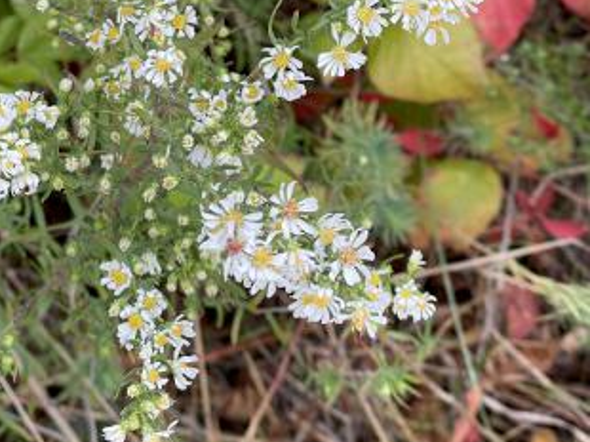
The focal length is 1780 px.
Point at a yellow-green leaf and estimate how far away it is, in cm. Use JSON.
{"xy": [429, 65], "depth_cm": 59.4}
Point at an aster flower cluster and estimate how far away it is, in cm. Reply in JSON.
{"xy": [189, 96], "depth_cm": 48.3}
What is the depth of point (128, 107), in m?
0.476
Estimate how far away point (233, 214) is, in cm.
45.9
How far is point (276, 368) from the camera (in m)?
0.640
